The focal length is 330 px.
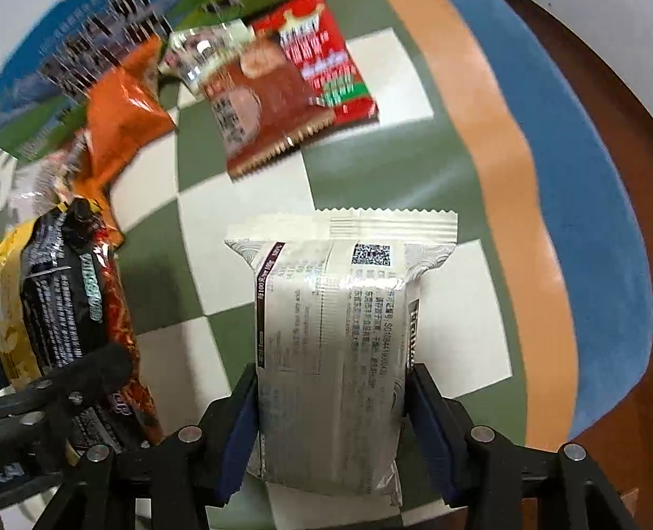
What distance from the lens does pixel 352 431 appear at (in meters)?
0.093

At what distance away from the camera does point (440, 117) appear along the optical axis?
0.137 meters

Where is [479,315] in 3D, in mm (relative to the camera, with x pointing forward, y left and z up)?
(127, -65, -21)

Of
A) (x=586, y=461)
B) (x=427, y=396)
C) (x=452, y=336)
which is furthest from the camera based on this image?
(x=452, y=336)

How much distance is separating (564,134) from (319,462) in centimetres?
20.1

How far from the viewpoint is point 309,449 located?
9.6 centimetres

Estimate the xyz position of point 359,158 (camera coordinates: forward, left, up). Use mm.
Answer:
(142, -14, 48)

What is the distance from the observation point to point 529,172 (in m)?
0.129

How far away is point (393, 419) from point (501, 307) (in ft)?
0.232

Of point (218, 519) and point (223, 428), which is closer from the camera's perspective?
point (223, 428)

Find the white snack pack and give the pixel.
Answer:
[337,351]

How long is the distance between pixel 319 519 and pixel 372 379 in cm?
11.1

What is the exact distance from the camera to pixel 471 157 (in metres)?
0.133

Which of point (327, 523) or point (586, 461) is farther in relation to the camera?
point (327, 523)

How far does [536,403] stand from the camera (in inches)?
4.77

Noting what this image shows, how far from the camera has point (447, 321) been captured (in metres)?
0.129

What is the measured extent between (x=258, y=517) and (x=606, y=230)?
0.253m

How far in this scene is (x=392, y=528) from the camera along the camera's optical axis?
129 mm
